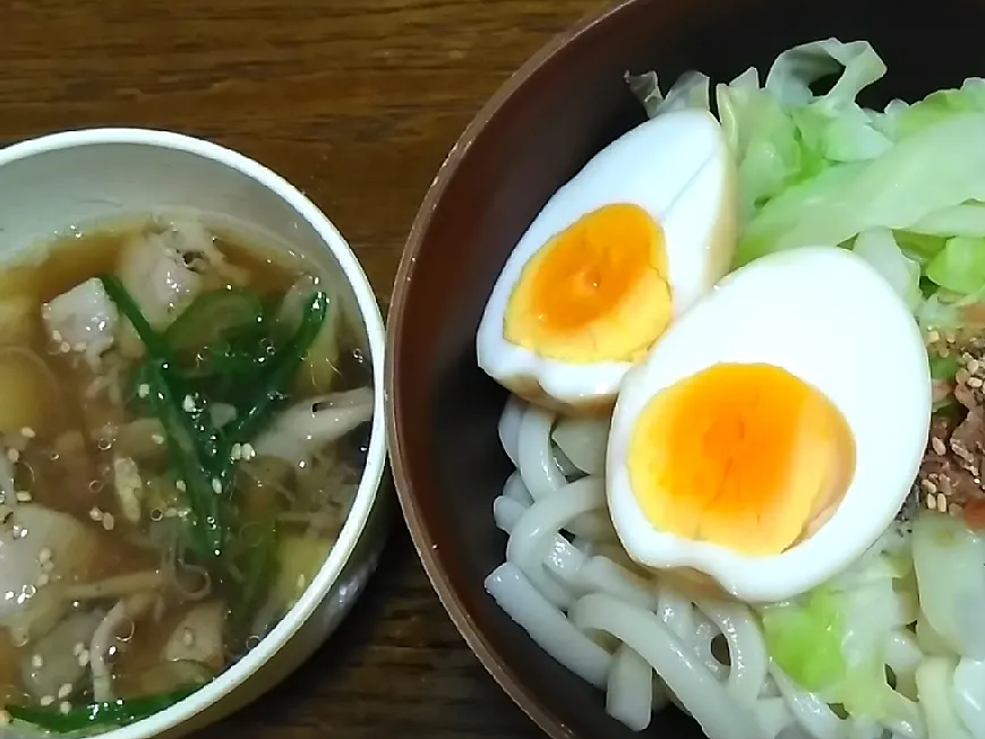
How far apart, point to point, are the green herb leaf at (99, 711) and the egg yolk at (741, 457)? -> As the crow flies, the green herb leaf at (99, 711) to the egg yolk at (741, 457) is 112 millimeters.
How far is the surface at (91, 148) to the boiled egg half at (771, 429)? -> The straight-line distance between the surface at (91, 148) and the boiled egg half at (771, 429) is 123 millimeters.
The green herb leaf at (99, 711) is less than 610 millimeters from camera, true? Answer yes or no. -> Yes.
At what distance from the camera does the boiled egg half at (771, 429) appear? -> The image puts the boiled egg half at (771, 429) at a depth of 303 millimeters.
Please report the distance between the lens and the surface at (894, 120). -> From the lens, the surface at (894, 120) is about 331 millimeters away.
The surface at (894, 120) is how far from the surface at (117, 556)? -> distance from the surface at (117, 556) to the surface at (894, 120) is roughly 152 millimeters
